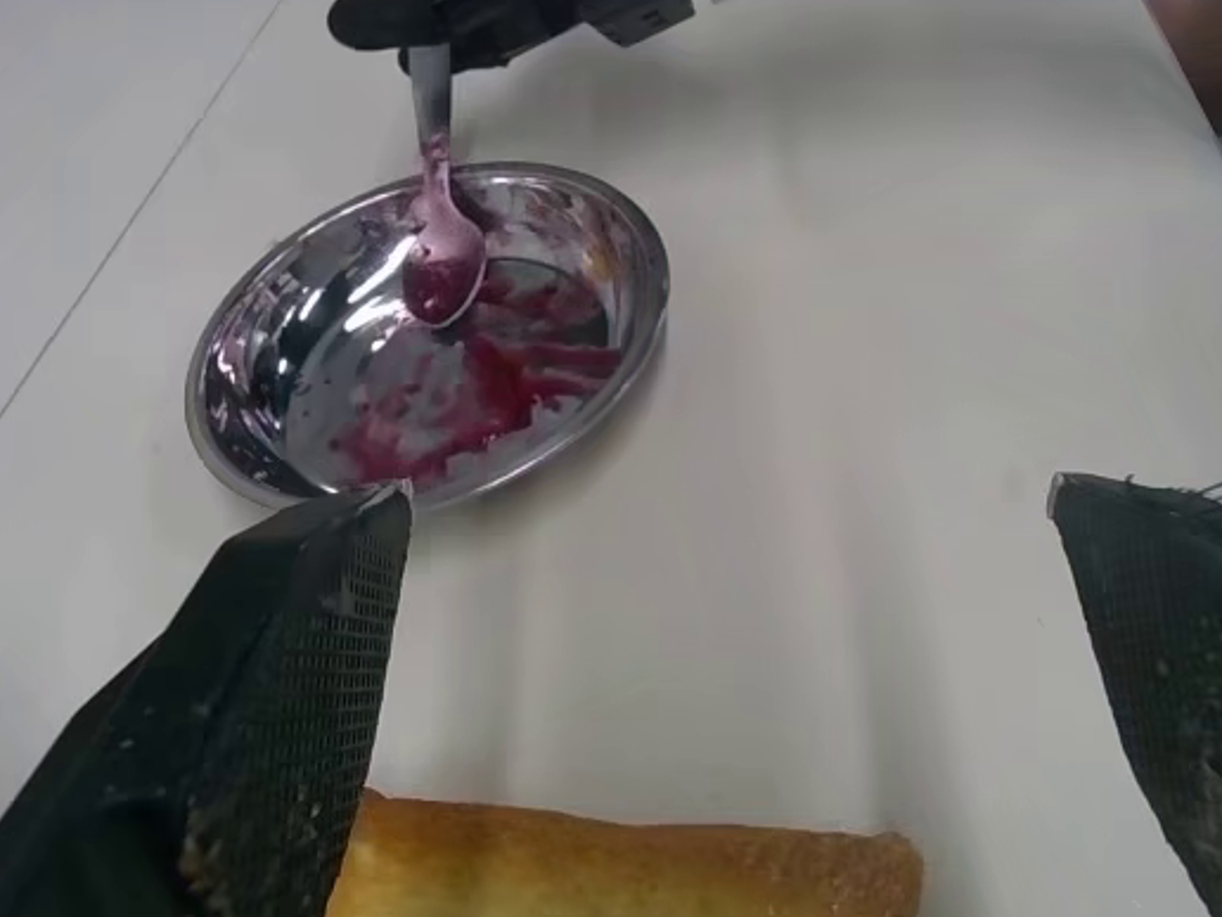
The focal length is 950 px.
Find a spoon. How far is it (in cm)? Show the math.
Location: (446, 261)
Edge pixels: (445, 46), (445, 325)
Size in the image = 325 - 46 = 279 px
Real size: about 8.7 cm
Depth = focal length * real size / size in the image = 950 * 8.7 / 279 = 29.6 cm
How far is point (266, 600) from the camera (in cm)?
6.9
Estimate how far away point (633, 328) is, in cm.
25.5
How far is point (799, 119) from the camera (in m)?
0.33
